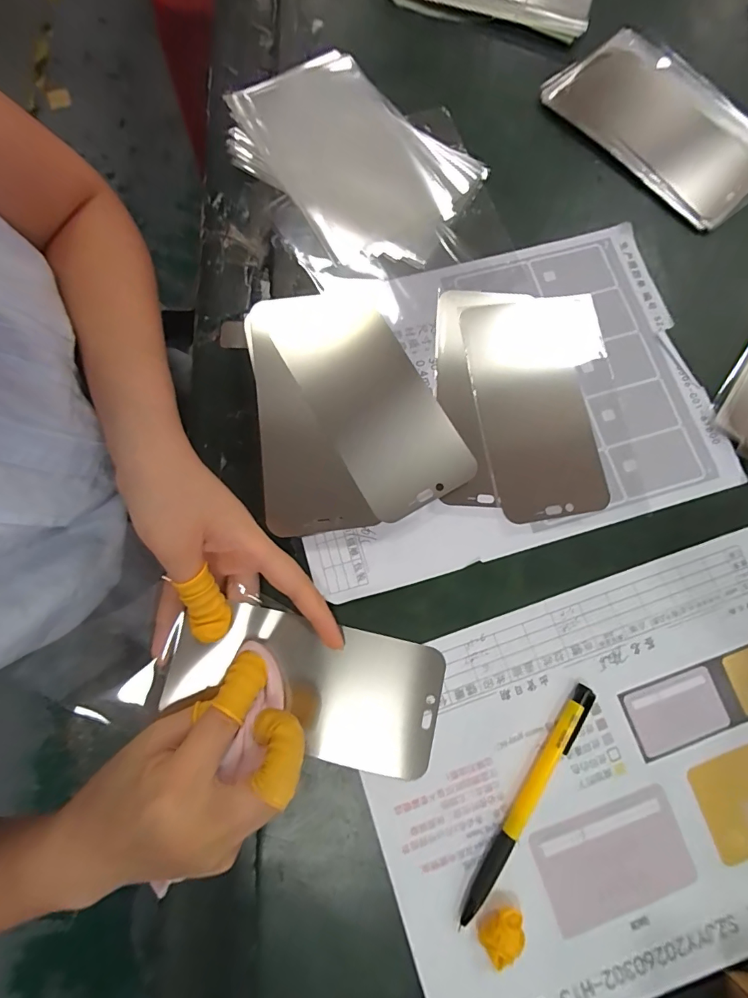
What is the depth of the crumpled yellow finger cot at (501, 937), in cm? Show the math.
Edge pixels: (501, 905), (501, 971)
Physical size across the view ≈ 3.5 cm
Apparent size = 971 − 905 = 66 px
Focal length ≈ 440 px
Distance = focal length × physical size ÷ apparent size = 440 × 3.5 ÷ 66 = 23.3 cm
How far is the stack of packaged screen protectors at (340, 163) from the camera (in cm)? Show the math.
Edge pixels: (227, 94), (429, 259)
Physical size across the view ≈ 19.9 cm
Apparent size = √((429 − 227)² + (259 − 94)²) = 261 px
Distance = focal length × physical size ÷ apparent size = 440 × 19.9 ÷ 261 = 33.5 cm
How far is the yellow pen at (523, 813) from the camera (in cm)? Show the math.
Edge pixels: (588, 687), (459, 926)
Physical size across the view ≈ 15.4 cm
Apparent size = √((588 − 459)² + (926 − 687)²) = 272 px
Distance = focal length × physical size ÷ apparent size = 440 × 15.4 ÷ 272 = 24.9 cm
